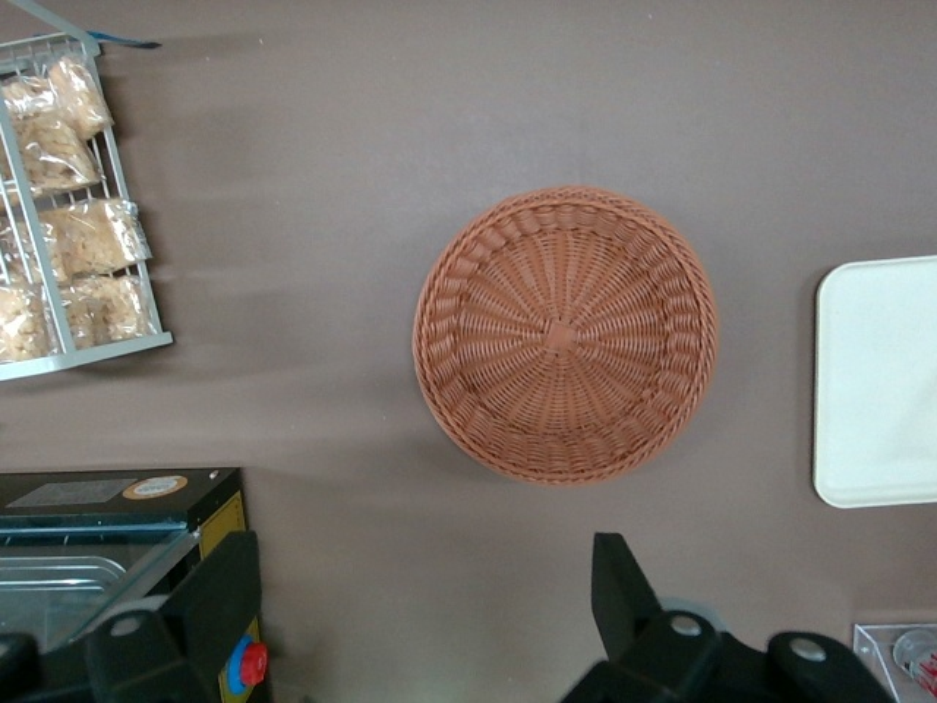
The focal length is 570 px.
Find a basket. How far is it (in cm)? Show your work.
Position in the image: (564, 328)
Opposite edges: (458, 444), (673, 228)
Size in the image = √((673 - 458)² + (444 - 228)²) = 305 px
True size ≈ 29.3 cm
Depth = focal length × true size / size in the image = 570 × 29.3 / 305 = 54.8 cm
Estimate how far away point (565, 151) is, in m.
0.573
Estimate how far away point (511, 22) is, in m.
0.554
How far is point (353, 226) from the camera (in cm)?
59.5
